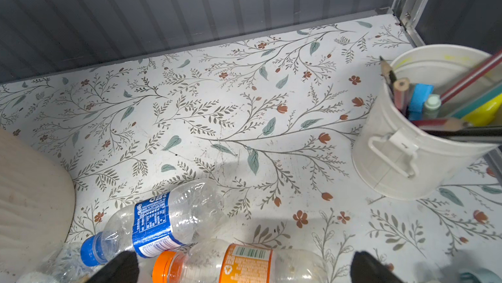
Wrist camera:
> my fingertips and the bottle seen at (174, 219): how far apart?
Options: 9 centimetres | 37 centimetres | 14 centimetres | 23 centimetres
14 centimetres
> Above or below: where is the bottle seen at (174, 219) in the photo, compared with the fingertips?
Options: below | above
above
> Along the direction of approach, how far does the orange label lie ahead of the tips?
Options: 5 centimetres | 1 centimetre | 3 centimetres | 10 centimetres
5 centimetres
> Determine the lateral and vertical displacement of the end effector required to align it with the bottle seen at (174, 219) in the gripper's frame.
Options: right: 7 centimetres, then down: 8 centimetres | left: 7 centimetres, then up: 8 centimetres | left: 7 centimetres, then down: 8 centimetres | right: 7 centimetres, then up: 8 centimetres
left: 7 centimetres, then down: 8 centimetres
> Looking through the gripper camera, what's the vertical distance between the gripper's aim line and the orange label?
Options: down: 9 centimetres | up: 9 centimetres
down: 9 centimetres
